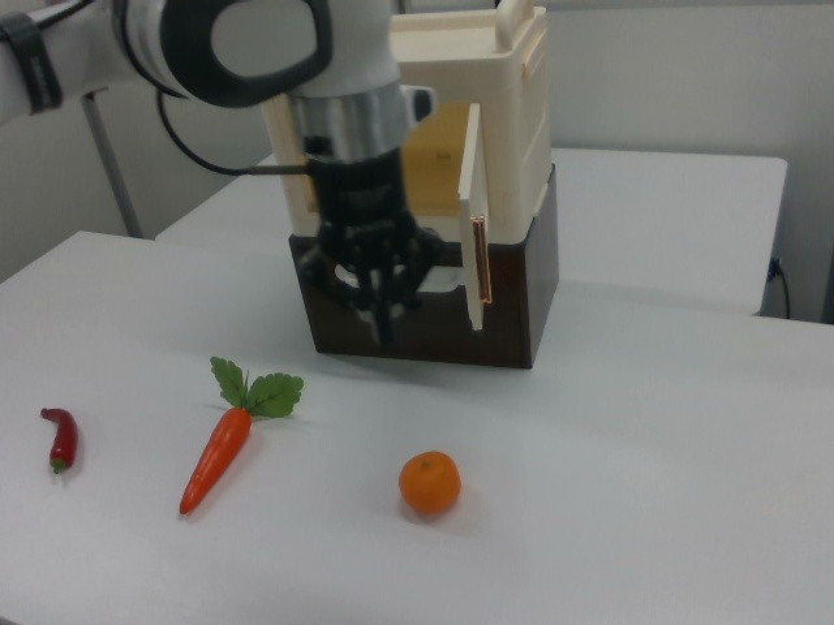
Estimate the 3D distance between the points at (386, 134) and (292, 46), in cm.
10.4
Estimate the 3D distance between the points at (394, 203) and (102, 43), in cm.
24.1
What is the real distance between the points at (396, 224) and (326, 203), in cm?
6.5
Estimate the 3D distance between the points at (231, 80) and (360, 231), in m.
0.180
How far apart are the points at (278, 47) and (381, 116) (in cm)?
10.0
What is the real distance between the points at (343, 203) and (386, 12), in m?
0.143
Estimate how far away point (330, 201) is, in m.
0.617
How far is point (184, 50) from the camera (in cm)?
49.3
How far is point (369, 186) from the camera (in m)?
0.607
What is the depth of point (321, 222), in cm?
64.0
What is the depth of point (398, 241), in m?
0.661
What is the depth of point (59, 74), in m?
0.556
